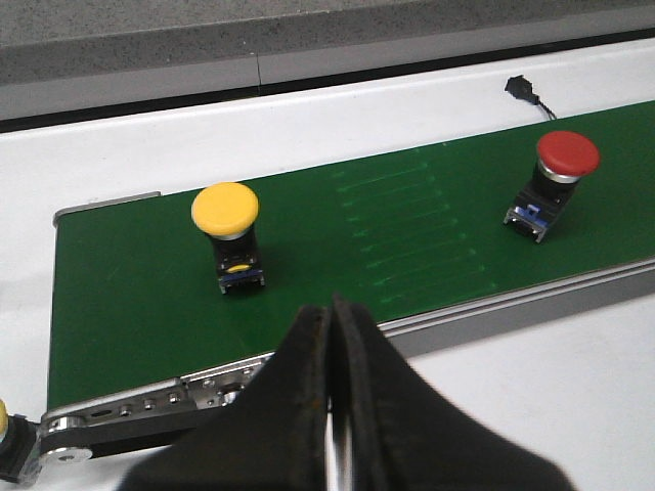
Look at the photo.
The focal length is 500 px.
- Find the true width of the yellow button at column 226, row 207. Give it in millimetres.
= 38
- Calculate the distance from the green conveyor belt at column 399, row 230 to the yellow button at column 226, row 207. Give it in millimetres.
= 139
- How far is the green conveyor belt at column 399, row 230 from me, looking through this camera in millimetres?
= 371
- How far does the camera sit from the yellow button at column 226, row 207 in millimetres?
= 290
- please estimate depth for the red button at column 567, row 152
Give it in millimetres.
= 323
